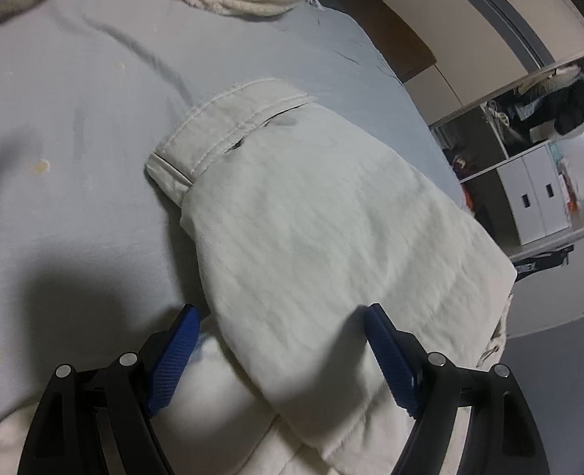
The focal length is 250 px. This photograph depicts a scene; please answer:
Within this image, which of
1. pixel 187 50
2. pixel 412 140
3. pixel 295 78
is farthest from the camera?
pixel 412 140

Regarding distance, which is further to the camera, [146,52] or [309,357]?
[146,52]

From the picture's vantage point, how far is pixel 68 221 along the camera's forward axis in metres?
0.103

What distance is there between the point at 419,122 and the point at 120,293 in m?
0.880

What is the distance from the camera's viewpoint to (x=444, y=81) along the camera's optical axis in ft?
3.240

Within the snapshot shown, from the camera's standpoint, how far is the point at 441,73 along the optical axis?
3.206ft

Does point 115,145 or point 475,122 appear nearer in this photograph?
point 115,145

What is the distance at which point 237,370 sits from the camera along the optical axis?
112 mm

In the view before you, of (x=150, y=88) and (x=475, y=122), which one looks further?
(x=475, y=122)

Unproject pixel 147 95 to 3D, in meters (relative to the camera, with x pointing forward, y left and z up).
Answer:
(0.157, 0.116, 0.117)

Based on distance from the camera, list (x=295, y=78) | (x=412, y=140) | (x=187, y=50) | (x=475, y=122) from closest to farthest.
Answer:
(x=187, y=50)
(x=295, y=78)
(x=412, y=140)
(x=475, y=122)

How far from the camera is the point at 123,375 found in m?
0.057

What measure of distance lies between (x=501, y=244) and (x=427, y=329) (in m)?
1.758

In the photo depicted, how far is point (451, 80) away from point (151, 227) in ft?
4.980

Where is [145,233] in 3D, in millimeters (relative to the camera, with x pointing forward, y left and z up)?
(134, 89, 3)

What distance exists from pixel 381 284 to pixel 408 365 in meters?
0.061

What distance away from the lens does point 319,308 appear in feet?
0.381

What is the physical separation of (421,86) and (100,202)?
1520mm

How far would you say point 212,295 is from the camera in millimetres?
111

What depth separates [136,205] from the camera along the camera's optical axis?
0.135 meters

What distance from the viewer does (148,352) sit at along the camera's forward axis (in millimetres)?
73

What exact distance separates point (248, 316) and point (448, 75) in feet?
4.999

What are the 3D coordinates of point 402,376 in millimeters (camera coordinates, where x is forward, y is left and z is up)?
(72, -39, -48)
